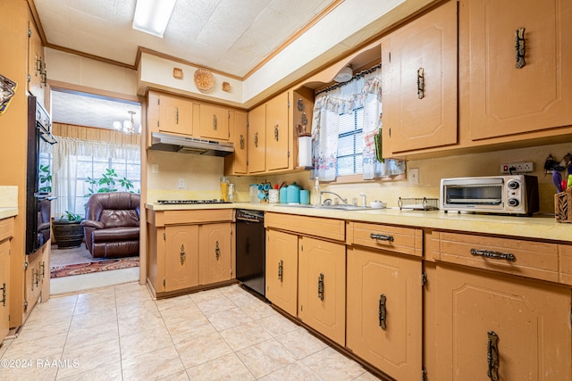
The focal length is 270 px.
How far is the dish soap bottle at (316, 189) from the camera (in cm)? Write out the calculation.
Edge pixels: (316, 176), (316, 206)
Physical size ~ 30.6 cm
Size in pixels = 206 - 176 = 30 px
Depth = focal length * physical size / size in pixels = 270 * 30.6 / 30 = 275.4 cm
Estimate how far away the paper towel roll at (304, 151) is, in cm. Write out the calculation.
Edge pixels: (305, 135), (305, 168)
Physical size ~ 32.7 cm
Size in pixels = 168 - 135 = 33 px
Depth = focal length * physical size / size in pixels = 270 * 32.7 / 33 = 267.5 cm
